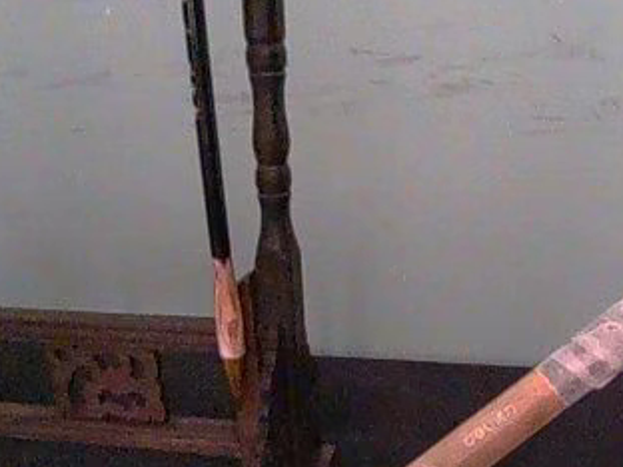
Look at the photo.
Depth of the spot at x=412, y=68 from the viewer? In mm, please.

429

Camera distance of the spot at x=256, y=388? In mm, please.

292

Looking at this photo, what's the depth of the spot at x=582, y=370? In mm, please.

193

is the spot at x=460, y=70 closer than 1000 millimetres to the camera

yes

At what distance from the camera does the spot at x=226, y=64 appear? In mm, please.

458

